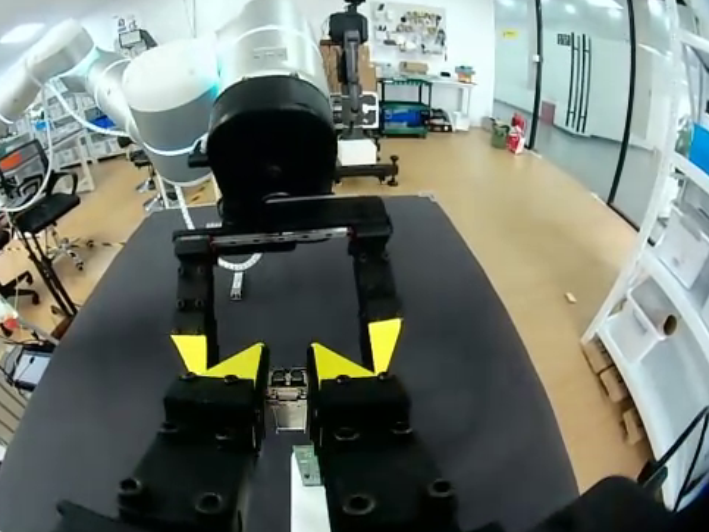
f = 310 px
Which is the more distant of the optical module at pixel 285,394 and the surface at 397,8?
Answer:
The surface at 397,8.
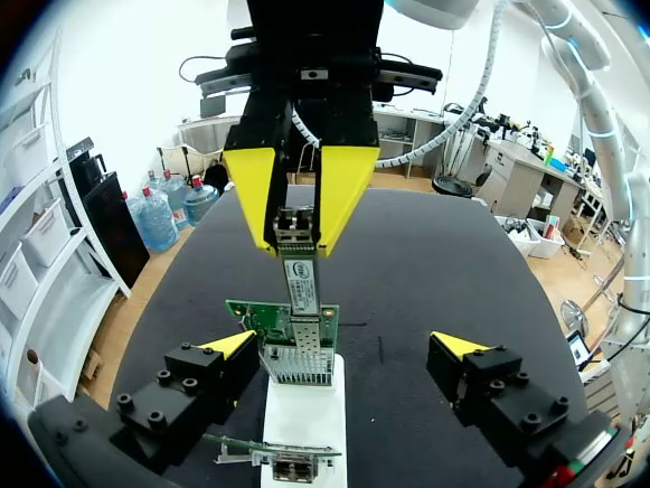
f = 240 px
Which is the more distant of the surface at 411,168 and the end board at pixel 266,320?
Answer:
The surface at 411,168.
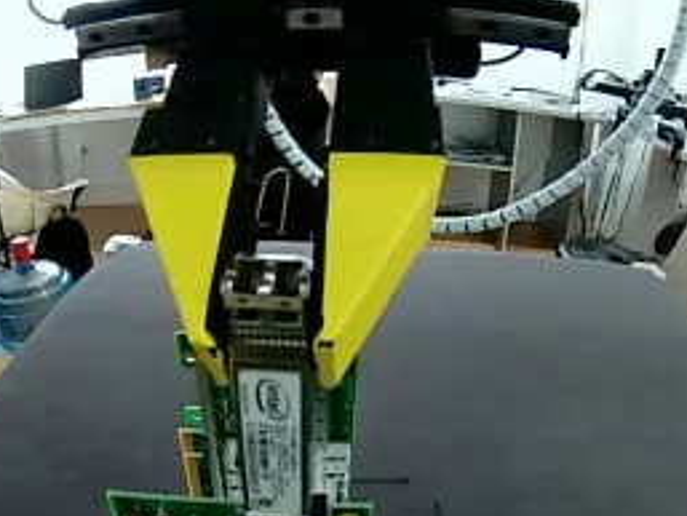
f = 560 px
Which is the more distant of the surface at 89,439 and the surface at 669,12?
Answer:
The surface at 669,12.
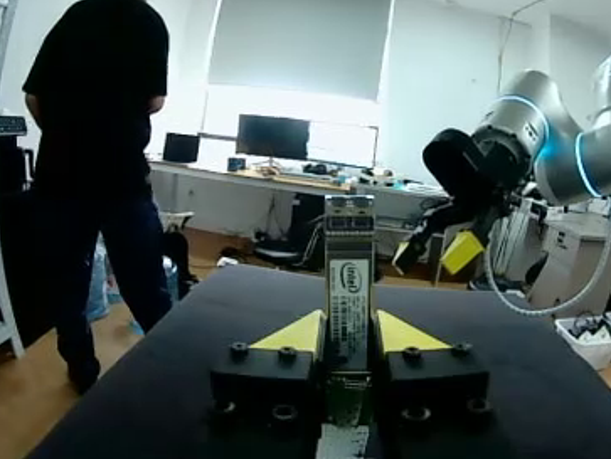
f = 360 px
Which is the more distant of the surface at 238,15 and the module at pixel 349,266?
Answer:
The surface at 238,15.
